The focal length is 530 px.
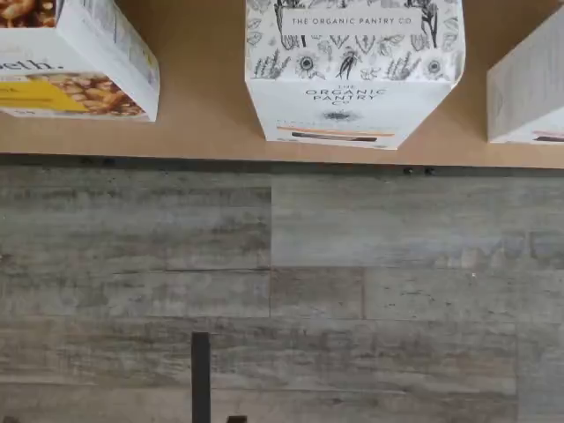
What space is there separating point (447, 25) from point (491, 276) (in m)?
0.32

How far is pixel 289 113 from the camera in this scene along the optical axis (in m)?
0.37

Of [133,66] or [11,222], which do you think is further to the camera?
[11,222]

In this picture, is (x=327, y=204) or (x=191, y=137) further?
(x=327, y=204)

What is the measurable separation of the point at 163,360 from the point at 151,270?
0.09 meters

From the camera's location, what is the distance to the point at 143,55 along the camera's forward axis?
433 millimetres

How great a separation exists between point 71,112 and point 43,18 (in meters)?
0.18

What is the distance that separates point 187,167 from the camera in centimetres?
55.6

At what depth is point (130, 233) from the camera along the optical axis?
1.820ft

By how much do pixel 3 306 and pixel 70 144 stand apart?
197 millimetres

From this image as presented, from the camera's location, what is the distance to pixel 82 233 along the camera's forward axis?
0.56m

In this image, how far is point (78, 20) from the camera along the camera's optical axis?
308 millimetres

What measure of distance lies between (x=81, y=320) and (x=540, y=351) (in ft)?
1.53

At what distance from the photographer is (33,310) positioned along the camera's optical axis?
21.80 inches

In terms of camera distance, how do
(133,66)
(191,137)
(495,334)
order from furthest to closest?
(495,334) → (191,137) → (133,66)

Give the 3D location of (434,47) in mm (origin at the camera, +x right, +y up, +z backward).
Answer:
(80, 96, -294)

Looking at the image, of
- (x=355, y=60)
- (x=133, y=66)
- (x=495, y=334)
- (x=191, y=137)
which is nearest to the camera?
(x=355, y=60)

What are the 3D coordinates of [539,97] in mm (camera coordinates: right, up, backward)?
(173, 85, -370)

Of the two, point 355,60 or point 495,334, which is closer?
point 355,60

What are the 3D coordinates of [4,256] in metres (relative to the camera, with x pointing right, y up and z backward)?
(-0.297, -0.036, -0.558)

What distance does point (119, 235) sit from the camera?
555mm

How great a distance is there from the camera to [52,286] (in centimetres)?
55.4

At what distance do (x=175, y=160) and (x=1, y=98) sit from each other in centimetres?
17.9
